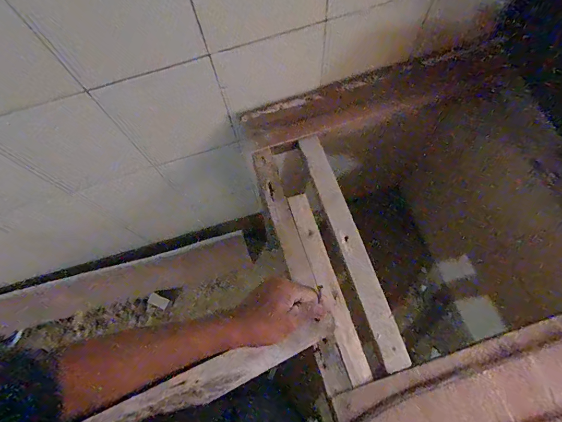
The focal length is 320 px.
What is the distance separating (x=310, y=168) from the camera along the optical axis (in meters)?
0.62

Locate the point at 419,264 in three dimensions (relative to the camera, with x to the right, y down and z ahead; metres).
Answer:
(0.239, 0.091, 0.552)

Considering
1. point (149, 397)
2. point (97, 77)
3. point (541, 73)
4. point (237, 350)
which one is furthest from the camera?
point (541, 73)

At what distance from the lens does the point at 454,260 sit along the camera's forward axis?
1.824ft

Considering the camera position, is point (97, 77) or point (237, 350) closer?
point (237, 350)

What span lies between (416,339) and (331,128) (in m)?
0.42

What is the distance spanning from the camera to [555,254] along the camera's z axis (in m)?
0.55

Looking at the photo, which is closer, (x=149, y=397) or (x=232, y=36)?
(x=149, y=397)

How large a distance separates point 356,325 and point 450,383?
0.15 meters

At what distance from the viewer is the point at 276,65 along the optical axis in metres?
0.58

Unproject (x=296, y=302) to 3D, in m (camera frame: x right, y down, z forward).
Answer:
(0.021, 0.121, 0.424)

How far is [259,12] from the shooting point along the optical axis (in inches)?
19.44

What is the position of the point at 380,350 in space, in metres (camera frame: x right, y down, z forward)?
(0.152, 0.212, 0.489)

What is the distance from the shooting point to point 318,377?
48.2cm

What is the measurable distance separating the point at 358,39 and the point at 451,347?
556 mm

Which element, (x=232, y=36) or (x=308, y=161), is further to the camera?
(x=308, y=161)

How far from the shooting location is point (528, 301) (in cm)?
50.5

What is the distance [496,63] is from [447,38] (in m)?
0.10

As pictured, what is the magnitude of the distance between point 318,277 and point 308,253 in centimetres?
4.5

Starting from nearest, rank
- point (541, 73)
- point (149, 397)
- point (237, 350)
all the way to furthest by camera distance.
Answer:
point (149, 397)
point (237, 350)
point (541, 73)

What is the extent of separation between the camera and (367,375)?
18.86 inches

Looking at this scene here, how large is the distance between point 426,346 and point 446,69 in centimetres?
51.8

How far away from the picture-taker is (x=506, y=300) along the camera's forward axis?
509 millimetres
